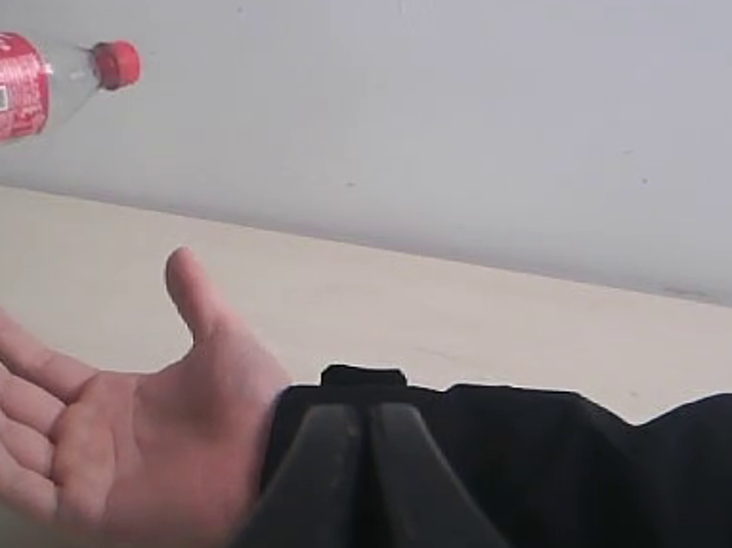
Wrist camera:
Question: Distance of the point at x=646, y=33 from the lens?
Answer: 61.8 cm

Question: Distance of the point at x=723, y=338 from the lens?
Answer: 64.1 cm

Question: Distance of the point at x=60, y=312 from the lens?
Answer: 58.6 cm

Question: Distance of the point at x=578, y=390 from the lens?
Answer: 56.7 cm

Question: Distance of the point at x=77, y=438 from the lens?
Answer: 34.2 cm

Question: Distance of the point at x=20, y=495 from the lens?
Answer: 32.3 cm

